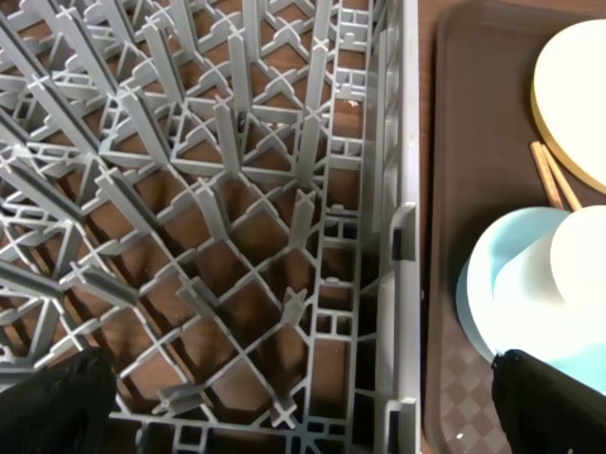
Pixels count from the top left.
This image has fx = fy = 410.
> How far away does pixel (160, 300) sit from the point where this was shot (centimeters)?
roughly 28.4 cm
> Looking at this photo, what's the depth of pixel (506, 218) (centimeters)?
roughly 27.6 cm
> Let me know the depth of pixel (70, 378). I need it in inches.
roughly 3.2 in
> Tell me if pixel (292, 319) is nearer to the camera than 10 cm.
no
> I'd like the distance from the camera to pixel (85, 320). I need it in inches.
roughly 10.9 in
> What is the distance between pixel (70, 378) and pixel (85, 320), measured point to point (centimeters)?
roughly 22.3 cm
